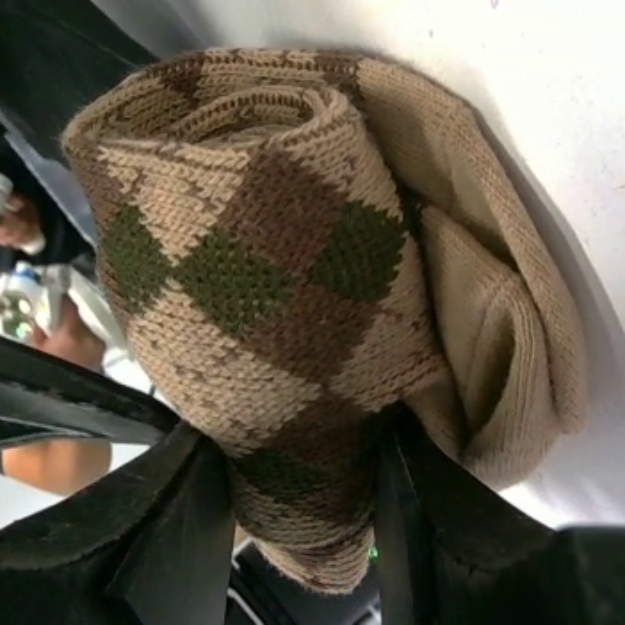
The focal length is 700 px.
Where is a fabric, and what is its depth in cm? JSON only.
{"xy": [301, 205], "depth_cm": 9.0}
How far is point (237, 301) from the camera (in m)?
0.093
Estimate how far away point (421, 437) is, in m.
0.113
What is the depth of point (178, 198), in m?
0.088
